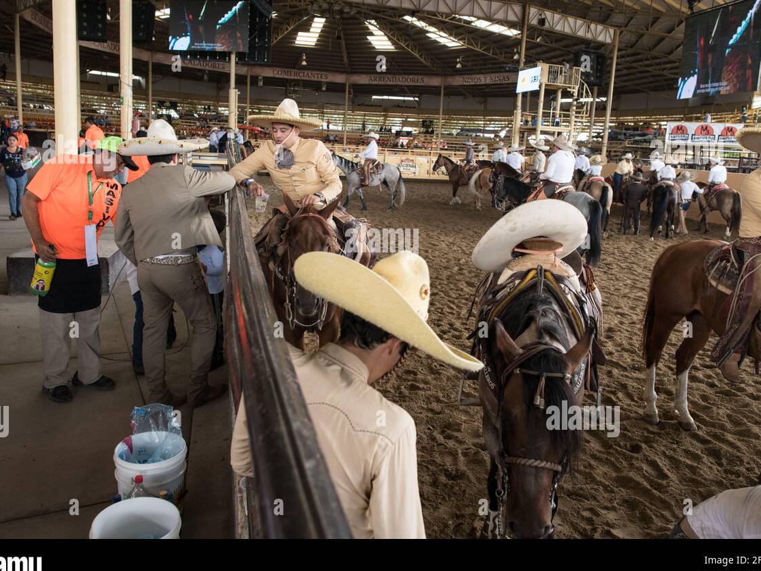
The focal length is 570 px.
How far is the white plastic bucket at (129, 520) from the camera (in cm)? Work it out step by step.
Endpoints: (92, 521), (181, 521)
Actual size ≈ 35.3 cm
Size in pixels = 181 − 92 = 89 px
Depth = focal length × actual size ÷ size in pixels = 570 × 35.3 ÷ 89 = 226.1 cm
